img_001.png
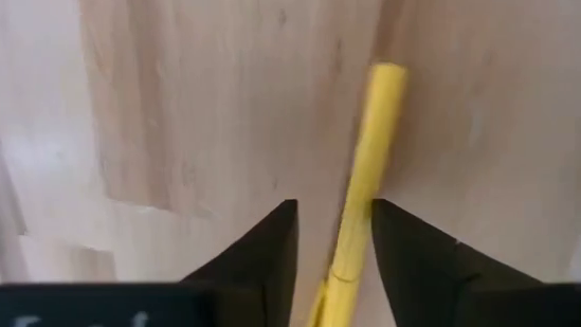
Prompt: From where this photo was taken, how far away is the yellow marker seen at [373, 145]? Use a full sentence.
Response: The z-distance from the camera to the yellow marker seen at [373, 145] is 0.100 meters.

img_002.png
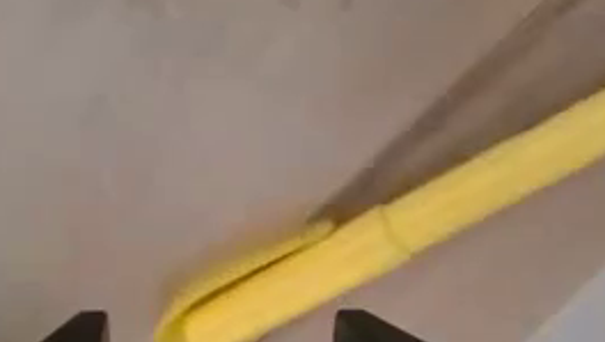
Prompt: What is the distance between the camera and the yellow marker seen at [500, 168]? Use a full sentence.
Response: From the lens, the yellow marker seen at [500, 168] is about 0.136 meters away.

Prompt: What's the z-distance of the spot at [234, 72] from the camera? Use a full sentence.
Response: Along the camera's viewing axis, the spot at [234, 72] is 0.133 meters out.

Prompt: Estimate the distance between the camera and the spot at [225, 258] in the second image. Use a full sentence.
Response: The spot at [225, 258] in the second image sits 0.155 meters from the camera.

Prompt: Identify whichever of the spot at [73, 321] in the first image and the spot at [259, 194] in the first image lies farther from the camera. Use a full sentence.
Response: Given the spot at [73, 321] in the first image and the spot at [259, 194] in the first image, the farther one from the lens is the spot at [259, 194] in the first image.

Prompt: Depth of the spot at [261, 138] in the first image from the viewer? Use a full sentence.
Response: The camera is separated from the spot at [261, 138] in the first image by 0.110 meters.

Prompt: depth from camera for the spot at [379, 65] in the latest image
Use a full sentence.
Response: The spot at [379, 65] in the latest image is at a depth of 0.132 meters.

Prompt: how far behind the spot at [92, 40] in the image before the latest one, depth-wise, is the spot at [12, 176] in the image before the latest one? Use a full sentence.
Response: The distance from the camera to the spot at [12, 176] in the image before the latest one exceeds that to the spot at [92, 40] in the image before the latest one by 0.031 meters.

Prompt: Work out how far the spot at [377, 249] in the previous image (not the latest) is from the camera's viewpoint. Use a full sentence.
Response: The spot at [377, 249] in the previous image (not the latest) is at a depth of 0.099 meters.

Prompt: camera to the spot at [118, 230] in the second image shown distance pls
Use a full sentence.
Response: In camera coordinates, the spot at [118, 230] in the second image shown has a depth of 0.151 meters.

